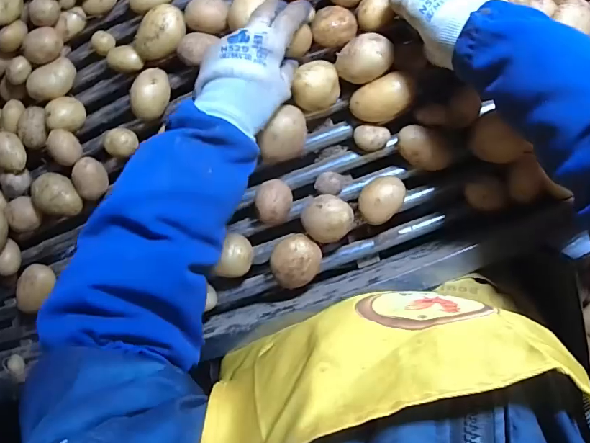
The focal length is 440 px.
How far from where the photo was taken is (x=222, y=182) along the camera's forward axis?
0.344m

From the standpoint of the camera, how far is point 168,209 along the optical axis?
312 millimetres

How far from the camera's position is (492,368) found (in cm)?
15.2

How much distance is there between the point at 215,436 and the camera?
19.9cm

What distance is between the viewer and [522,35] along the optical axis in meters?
0.257

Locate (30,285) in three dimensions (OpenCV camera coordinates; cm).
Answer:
(-32.7, 8.4, 47.5)

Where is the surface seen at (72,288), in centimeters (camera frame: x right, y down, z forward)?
(-15.7, 4.9, 28.3)

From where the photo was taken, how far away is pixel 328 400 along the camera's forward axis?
0.169m

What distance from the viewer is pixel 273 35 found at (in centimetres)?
37.0

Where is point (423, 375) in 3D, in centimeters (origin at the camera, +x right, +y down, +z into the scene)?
(5.0, 6.2, 16.4)

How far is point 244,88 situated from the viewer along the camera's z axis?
361 millimetres

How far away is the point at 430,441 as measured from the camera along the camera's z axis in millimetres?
149
